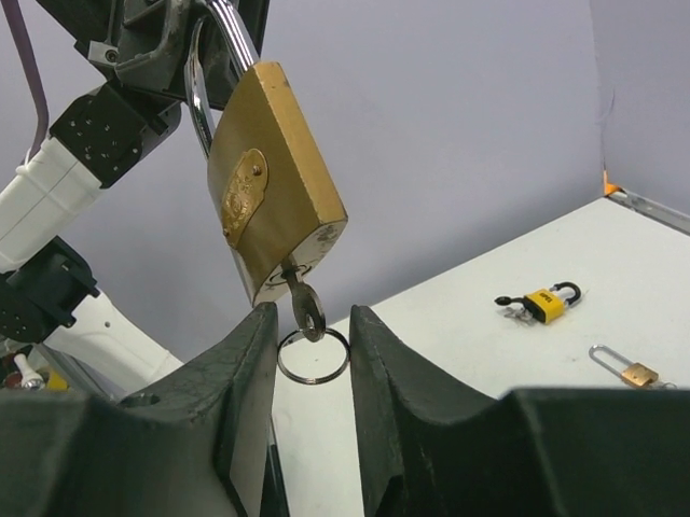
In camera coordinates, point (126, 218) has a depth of 71.5 cm.
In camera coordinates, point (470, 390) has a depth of 8.3 cm.
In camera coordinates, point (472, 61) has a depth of 75.4 cm.
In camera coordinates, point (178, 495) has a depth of 5.3 cm.
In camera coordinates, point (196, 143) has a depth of 69.3 cm.
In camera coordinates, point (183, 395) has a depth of 7.5 cm.
